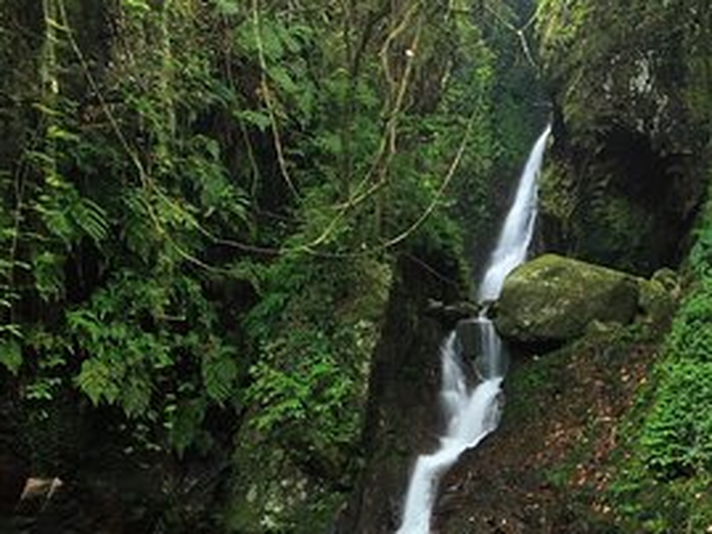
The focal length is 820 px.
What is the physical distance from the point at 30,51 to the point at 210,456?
516 cm

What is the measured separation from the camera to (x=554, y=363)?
11.7 m

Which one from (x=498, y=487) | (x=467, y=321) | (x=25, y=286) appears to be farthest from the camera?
(x=467, y=321)

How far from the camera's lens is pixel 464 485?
36.0 feet

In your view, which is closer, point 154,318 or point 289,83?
point 154,318

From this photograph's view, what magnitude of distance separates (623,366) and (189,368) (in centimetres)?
585

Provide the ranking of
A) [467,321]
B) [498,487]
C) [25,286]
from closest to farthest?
[25,286]
[498,487]
[467,321]

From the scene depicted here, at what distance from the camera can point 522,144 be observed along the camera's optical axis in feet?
64.7

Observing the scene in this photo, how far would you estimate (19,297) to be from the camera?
8.73 meters

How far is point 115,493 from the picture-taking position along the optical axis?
976cm

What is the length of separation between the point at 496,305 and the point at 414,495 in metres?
3.40

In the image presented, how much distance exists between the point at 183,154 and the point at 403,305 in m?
3.91

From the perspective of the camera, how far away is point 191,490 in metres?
10.4

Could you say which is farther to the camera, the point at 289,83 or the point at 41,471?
the point at 289,83

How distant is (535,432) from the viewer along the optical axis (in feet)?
36.2

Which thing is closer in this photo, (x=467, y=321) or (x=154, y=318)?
(x=154, y=318)

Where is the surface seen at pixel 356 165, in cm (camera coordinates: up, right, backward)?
(144, 4, -1228)

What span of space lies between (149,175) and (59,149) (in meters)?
1.11

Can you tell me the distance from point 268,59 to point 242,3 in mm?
806

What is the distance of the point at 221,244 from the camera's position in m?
11.3

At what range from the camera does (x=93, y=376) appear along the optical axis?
918 cm

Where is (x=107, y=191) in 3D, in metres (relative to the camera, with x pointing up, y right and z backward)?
(0.82, -2.86, -9.92)

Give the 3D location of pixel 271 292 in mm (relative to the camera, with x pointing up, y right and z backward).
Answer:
(-394, -1132, -11376)
